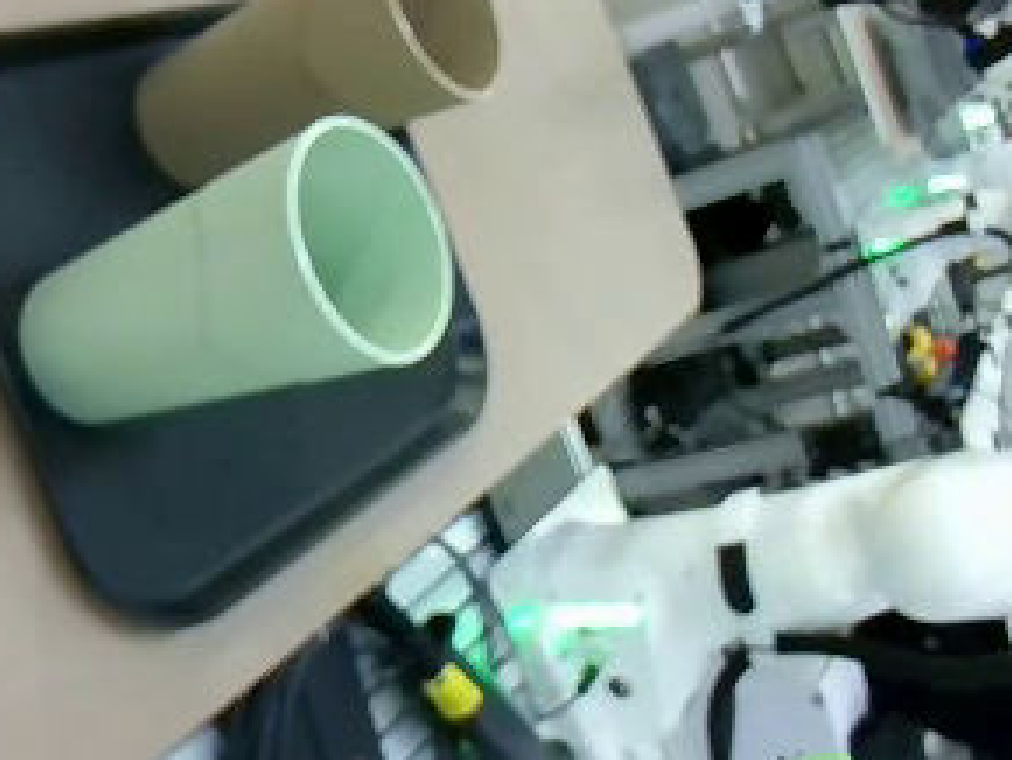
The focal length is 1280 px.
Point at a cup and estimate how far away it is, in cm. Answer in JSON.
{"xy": [257, 320], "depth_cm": 41.1}
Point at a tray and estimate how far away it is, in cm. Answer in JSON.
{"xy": [180, 509], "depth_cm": 54.9}
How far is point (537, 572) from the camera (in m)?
1.023
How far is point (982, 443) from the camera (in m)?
2.204
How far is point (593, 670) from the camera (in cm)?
96.7
